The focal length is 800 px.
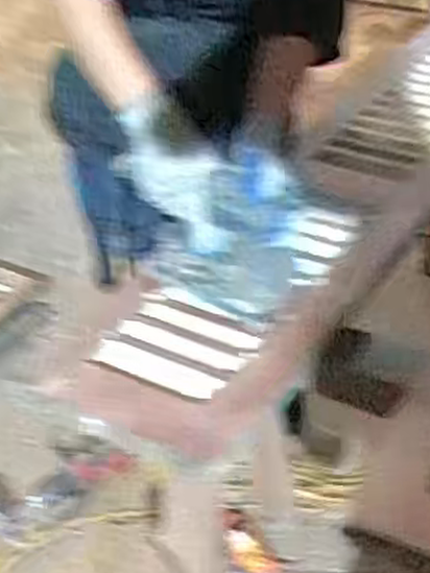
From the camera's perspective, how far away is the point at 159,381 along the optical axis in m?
0.906

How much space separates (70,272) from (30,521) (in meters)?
0.819

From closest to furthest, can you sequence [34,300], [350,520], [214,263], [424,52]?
[350,520] < [214,263] < [424,52] < [34,300]

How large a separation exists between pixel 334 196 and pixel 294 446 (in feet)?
2.244

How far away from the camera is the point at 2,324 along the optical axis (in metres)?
2.076

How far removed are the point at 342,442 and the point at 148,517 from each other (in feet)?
1.413

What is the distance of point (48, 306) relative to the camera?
7.044 feet

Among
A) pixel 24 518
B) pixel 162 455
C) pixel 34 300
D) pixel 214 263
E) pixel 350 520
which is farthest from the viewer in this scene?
pixel 34 300

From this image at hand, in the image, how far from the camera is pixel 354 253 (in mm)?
1063

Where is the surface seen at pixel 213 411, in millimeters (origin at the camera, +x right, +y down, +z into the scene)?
(-2, 136, 868)

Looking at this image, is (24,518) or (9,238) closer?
(24,518)

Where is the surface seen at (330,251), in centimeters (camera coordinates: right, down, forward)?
(15.3, -4.7, 106.6)

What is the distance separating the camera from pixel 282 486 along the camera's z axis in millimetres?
1634

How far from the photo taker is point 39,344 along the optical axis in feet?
6.861

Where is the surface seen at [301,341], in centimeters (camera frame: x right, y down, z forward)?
(10.1, 6.5, 94.2)

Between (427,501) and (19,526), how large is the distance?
1085 mm

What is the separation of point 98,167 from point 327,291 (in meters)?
0.321

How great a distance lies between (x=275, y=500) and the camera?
5.308 ft

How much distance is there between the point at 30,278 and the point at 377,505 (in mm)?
1597

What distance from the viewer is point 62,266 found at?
2.260 metres

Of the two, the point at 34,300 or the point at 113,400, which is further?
the point at 34,300

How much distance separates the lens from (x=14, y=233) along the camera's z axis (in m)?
2.299

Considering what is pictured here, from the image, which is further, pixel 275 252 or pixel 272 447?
pixel 272 447
